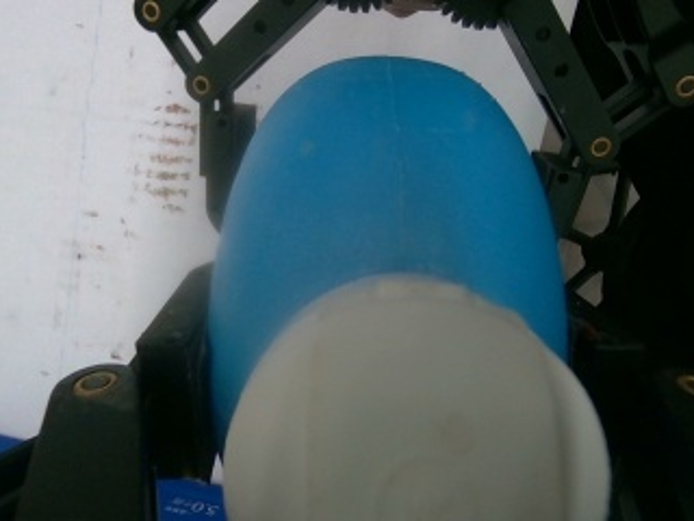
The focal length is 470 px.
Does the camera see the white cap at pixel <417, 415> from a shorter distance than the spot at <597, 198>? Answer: Yes
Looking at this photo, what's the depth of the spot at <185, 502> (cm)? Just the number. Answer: 31.7
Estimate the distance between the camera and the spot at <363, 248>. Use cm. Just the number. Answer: 6.8
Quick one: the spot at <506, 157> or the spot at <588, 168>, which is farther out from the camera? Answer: spot at <588, 168>
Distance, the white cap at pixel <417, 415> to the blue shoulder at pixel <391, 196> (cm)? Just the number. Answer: 3.2
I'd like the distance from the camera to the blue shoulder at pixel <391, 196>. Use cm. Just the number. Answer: 7.1
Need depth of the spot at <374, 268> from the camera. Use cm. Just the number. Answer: 6.7
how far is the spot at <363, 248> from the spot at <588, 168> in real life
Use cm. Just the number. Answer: 9.5
